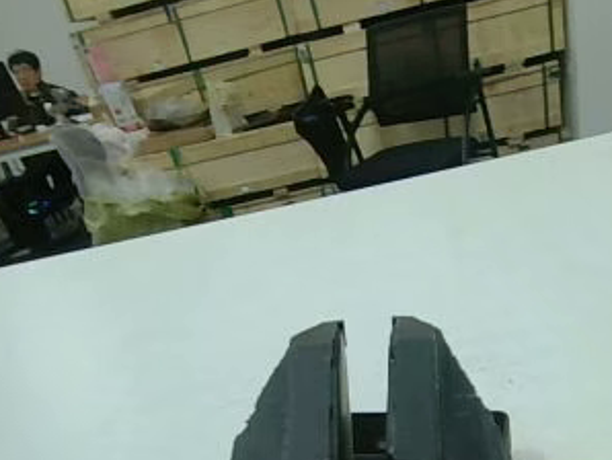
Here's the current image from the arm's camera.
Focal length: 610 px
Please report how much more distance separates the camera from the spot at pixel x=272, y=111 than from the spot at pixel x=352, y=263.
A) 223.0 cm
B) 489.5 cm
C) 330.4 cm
A
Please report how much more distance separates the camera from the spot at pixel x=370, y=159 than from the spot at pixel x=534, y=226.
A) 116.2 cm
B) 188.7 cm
B
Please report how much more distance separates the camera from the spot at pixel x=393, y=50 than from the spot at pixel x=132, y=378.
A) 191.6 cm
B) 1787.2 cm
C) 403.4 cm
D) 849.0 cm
A
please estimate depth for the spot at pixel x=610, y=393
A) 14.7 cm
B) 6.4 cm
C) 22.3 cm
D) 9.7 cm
C
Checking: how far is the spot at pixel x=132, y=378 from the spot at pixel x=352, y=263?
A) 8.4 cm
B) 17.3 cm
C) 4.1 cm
B
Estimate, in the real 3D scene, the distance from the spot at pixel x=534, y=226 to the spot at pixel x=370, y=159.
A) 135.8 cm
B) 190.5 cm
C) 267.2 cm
B
